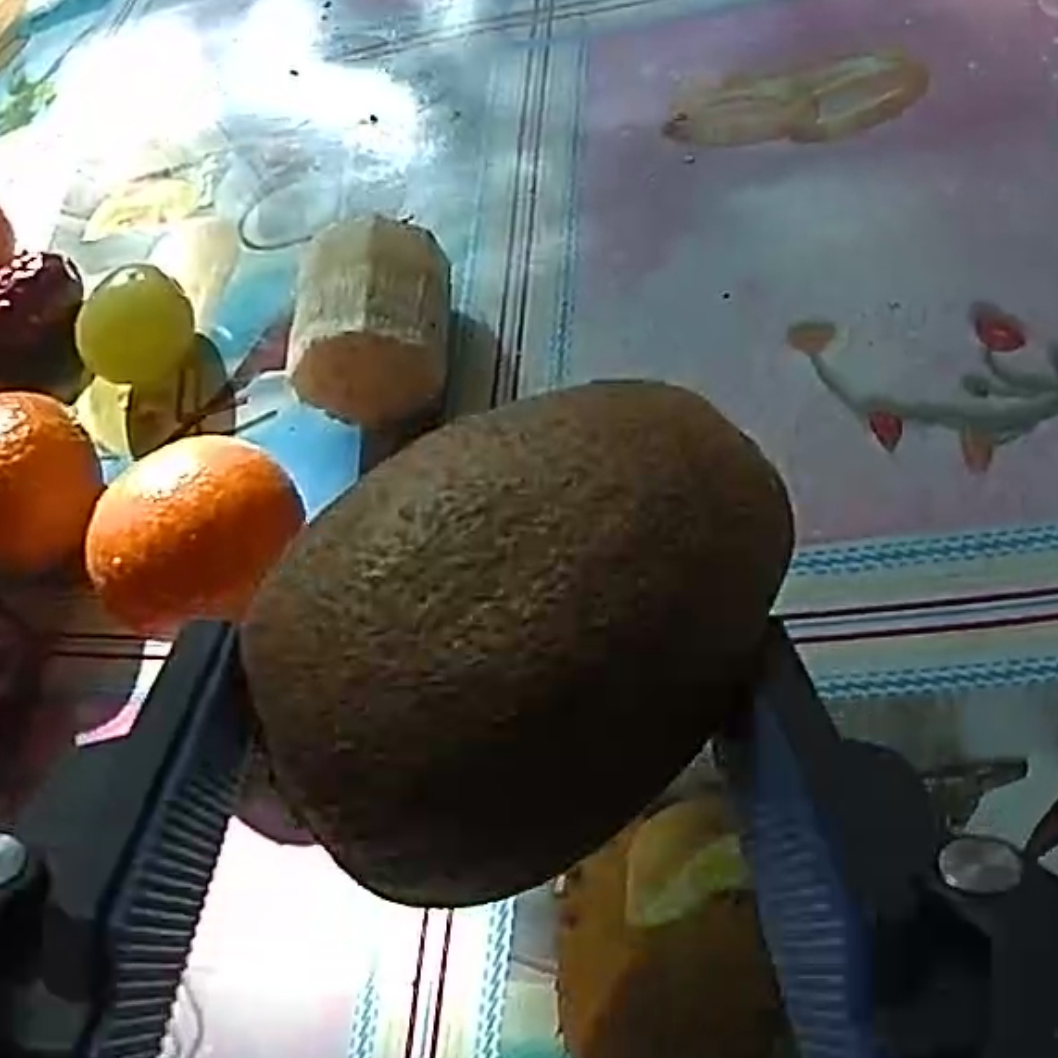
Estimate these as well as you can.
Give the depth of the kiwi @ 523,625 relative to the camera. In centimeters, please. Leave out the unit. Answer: 9.7
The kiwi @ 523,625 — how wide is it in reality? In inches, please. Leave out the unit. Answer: 2.3
